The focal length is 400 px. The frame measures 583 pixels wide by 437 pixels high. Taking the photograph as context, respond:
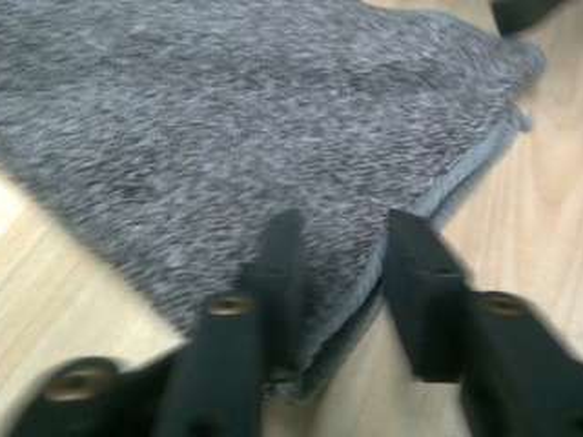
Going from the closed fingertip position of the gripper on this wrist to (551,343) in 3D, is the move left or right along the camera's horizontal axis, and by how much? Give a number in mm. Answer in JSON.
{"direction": "right", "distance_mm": 25}

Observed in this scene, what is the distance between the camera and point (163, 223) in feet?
0.33

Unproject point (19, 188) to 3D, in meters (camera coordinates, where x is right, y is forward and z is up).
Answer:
(-0.073, 0.107, 0.008)

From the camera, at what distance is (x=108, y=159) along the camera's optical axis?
111 mm

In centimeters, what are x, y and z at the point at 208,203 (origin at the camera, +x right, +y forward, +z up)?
(-2.1, 10.3, 0.4)

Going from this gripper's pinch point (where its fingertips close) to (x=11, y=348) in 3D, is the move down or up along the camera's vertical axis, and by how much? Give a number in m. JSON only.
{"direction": "down", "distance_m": 0.026}

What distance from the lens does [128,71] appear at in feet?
0.44

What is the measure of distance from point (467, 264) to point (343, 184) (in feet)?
0.15

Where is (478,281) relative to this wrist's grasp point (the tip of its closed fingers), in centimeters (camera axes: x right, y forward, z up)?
(4.1, 0.3, -1.2)

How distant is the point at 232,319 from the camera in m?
0.07

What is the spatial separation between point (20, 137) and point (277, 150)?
75mm

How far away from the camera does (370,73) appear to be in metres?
0.14

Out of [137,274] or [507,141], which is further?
[507,141]

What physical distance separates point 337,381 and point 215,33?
128mm

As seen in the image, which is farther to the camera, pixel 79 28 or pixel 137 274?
pixel 79 28

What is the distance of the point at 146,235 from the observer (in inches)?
3.84

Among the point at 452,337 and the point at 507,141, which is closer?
the point at 452,337

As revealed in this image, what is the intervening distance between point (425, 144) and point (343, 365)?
68mm

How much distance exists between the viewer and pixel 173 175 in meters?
0.11

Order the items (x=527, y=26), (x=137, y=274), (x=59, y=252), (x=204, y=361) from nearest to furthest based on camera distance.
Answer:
(x=204, y=361) → (x=137, y=274) → (x=59, y=252) → (x=527, y=26)

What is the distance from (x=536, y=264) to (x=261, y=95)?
0.336ft

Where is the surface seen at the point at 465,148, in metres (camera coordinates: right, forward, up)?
(0.054, 0.120, 0.022)

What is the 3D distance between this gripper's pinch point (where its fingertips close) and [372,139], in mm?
33

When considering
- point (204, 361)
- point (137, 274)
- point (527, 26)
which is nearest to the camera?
point (204, 361)

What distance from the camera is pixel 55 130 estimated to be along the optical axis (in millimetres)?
118

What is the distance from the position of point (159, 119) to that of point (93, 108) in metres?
0.02

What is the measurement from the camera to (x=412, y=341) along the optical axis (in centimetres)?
7.5
